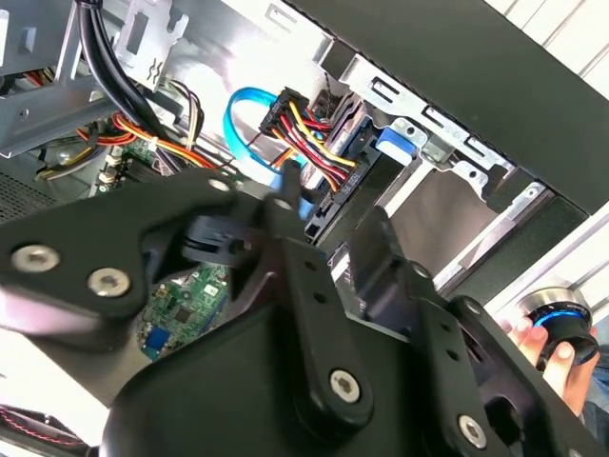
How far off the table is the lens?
326 mm
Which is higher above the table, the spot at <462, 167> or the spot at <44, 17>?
The spot at <462, 167>
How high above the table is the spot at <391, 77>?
170 mm
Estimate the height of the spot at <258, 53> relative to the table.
0 mm
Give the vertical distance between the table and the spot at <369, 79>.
170 mm
